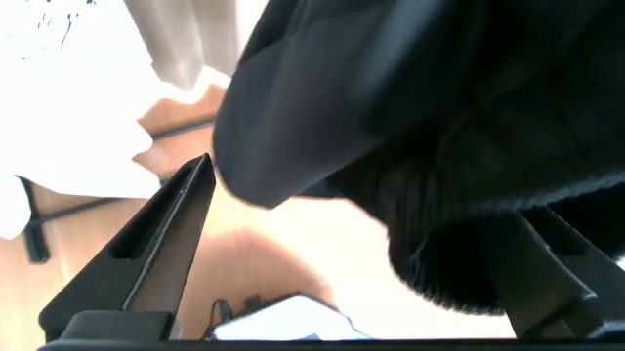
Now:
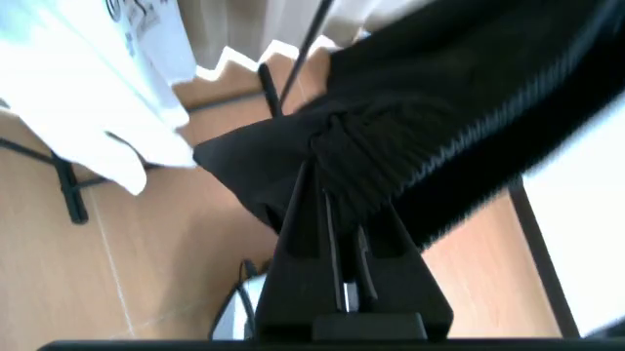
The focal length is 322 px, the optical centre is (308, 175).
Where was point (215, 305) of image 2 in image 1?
out of view
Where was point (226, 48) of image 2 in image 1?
[204, 68]
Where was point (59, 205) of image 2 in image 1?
[17, 243]
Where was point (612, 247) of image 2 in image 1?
out of view
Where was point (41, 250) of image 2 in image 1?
out of view
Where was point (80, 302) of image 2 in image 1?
out of view
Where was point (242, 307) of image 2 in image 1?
out of view
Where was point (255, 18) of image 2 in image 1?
[227, 32]
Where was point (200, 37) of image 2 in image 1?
[166, 54]
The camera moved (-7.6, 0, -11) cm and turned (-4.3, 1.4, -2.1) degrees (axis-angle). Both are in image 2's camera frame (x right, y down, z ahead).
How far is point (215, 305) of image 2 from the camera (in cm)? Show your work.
In image 1: out of view, so can't triangulate
Depth by eye ≈ 112.7 cm
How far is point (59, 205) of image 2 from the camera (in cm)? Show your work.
In image 1: (17, 243)
Lens distortion: small
With the camera's turn undone = (17, 243) rotated by (4.3, -1.4, 2.1) degrees = (4, 208)
Disparity in x = 4 − 59 = -55 px
Pixels from centre = 4 − 308 = -304 px
Depth = (focal length × move right − pixels from centre × move ahead) ÷ disparity = (322 × (-7.6) − (-304) × (-11)) ÷ (-55) = (-2447.2 − 3344) ÷ (-55) = -5791.2 ÷ (-55) = 105.3 cm
